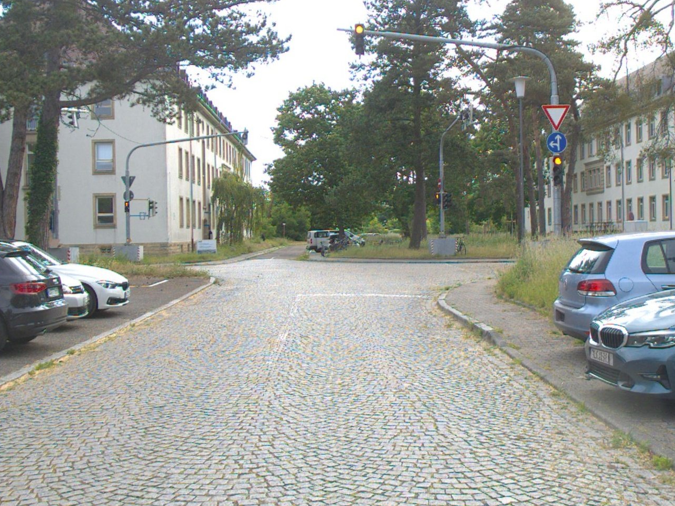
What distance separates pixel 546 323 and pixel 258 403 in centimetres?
654

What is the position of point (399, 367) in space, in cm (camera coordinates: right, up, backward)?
(72, -126, -979)

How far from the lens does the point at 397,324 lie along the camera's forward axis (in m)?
14.6

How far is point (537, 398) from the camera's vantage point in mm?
8215

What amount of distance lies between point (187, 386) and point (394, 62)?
4711cm

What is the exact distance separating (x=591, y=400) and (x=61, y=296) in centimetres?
785

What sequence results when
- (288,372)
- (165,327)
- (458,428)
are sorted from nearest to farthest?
(458,428)
(288,372)
(165,327)

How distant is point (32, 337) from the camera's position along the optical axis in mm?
11583

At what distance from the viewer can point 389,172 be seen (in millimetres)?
49900

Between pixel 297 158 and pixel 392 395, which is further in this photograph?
pixel 297 158

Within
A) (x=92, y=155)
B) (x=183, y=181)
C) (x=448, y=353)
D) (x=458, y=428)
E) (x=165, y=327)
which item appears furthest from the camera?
(x=183, y=181)

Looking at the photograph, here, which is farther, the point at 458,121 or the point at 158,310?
the point at 458,121

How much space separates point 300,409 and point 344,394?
73cm

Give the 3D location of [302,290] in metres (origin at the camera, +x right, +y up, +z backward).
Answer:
(-0.97, -0.99, -23.37)

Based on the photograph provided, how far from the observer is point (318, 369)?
976 centimetres

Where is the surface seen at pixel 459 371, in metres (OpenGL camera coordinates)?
(1.38, -1.28, -9.60)

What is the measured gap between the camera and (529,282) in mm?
16416

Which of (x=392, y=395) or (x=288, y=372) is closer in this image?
(x=392, y=395)

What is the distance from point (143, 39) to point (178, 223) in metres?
36.3

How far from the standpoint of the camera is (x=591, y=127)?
27468 millimetres

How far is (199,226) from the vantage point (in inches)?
2794

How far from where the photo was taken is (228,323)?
605 inches

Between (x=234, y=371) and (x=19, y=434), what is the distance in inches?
120
